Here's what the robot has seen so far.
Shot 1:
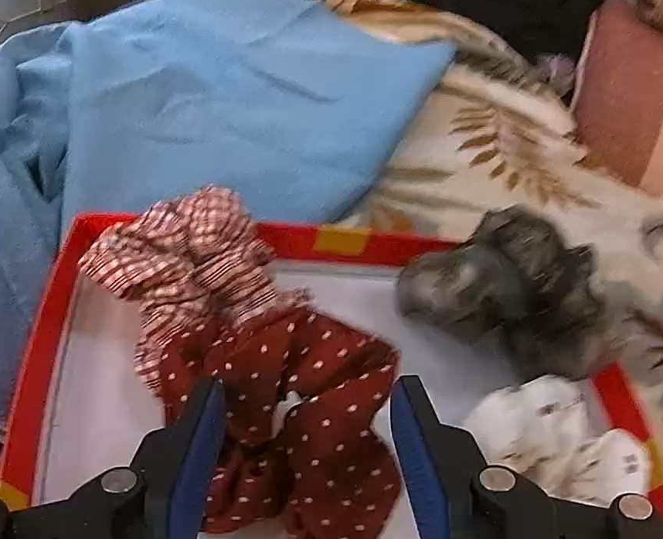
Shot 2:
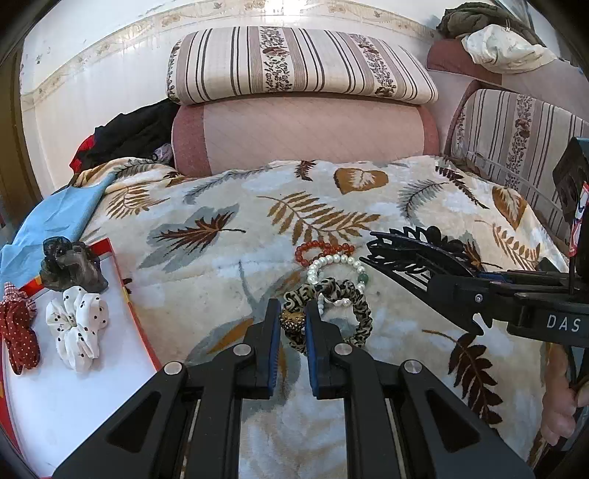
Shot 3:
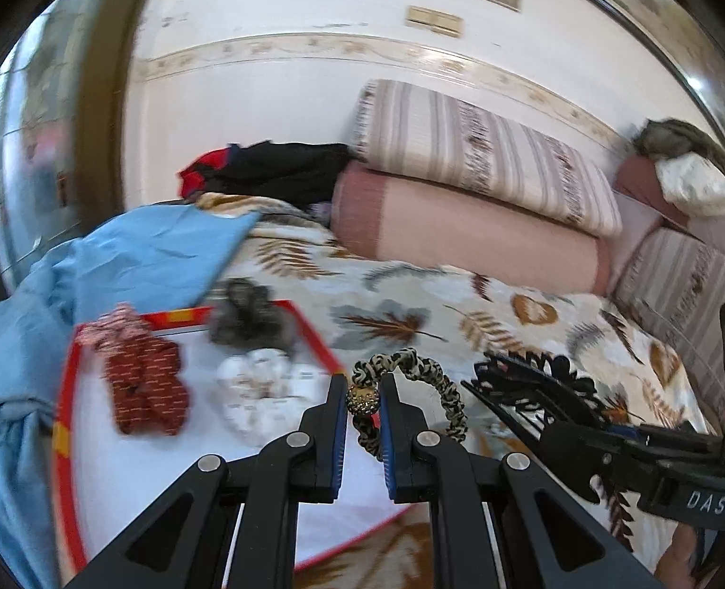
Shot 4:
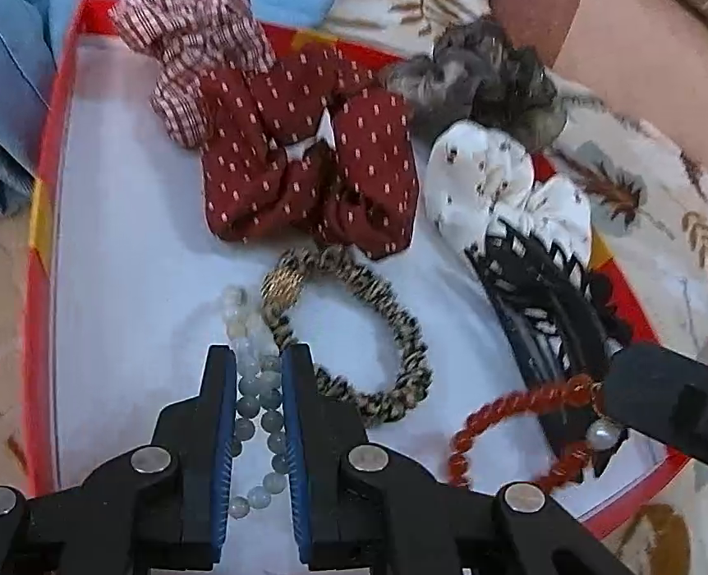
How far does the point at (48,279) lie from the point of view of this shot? 0.125 m.
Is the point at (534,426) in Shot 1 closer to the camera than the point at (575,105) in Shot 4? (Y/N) Y.
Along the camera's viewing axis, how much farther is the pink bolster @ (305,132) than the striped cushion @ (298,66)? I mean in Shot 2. 0.109 m.
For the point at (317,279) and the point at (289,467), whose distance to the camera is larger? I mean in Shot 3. The point at (317,279).
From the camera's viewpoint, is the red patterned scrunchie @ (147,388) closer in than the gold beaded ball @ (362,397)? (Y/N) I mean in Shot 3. N.
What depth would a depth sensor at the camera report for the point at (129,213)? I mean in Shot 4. 0.162 m.
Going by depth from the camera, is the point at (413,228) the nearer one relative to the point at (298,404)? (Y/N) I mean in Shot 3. N.
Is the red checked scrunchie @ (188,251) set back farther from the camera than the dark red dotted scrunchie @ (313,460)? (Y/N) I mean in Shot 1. Y.
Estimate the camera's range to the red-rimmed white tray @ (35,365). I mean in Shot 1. 0.147 m.
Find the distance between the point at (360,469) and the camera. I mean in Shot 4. 0.081 m.
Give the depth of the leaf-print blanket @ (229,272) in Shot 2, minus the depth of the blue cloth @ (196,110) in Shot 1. -0.098 m.
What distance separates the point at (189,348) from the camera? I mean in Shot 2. 0.167 m.
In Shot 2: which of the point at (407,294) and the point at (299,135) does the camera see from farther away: The point at (299,135).
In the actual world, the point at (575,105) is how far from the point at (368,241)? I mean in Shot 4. 0.412 m.
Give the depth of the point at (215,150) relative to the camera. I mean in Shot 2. 0.489 m.
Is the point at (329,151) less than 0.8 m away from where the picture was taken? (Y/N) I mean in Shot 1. Y.
